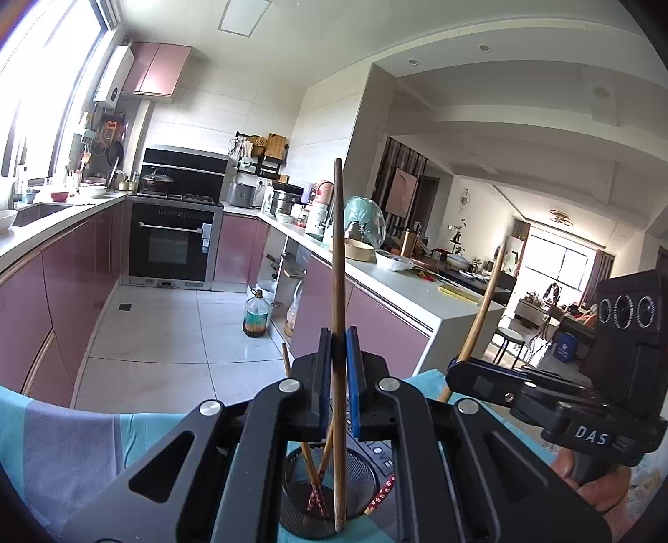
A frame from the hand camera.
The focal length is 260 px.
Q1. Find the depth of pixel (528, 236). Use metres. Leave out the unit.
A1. 4.82

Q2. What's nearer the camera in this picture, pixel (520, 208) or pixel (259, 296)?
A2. pixel (259, 296)

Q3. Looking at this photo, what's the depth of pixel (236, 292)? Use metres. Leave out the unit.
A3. 2.38

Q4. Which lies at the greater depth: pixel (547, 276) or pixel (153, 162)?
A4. pixel (547, 276)

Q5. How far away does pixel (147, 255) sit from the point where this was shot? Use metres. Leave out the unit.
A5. 1.79

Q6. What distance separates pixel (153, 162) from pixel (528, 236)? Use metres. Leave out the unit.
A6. 6.99

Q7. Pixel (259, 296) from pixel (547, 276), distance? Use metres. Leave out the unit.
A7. 5.72

